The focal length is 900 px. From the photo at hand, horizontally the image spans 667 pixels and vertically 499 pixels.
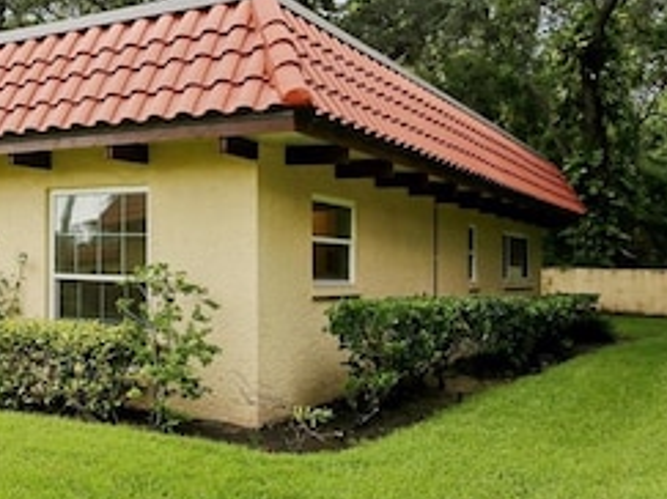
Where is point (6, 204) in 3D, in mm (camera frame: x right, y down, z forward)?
(-3581, -475, 9422)

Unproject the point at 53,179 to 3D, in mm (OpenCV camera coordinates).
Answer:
(-2969, -730, 9198)

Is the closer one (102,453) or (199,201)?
(102,453)

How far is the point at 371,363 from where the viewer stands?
339 inches

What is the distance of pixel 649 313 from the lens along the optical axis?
76.7 feet

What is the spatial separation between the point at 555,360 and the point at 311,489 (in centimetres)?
850

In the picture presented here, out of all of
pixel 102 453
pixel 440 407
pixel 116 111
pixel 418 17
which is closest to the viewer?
pixel 102 453

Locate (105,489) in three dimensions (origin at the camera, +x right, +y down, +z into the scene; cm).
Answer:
(-145, 153, 571)

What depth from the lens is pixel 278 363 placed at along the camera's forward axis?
8.48 m

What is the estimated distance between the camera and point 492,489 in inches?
257

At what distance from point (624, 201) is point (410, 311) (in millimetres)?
16234

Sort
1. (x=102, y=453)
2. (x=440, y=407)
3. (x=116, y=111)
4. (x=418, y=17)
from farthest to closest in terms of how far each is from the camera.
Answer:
1. (x=418, y=17)
2. (x=440, y=407)
3. (x=116, y=111)
4. (x=102, y=453)

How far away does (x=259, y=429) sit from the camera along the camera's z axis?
8.13 meters

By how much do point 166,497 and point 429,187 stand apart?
6.71m

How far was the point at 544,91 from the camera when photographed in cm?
2386

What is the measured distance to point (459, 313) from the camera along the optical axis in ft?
33.8

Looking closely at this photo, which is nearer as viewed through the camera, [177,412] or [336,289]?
[177,412]

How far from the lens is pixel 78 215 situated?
910cm

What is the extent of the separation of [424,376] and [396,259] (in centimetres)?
174

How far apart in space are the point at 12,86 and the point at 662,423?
703 centimetres

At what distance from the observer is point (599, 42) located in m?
23.5

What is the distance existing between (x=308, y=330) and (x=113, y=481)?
347cm

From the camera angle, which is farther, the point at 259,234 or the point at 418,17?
the point at 418,17
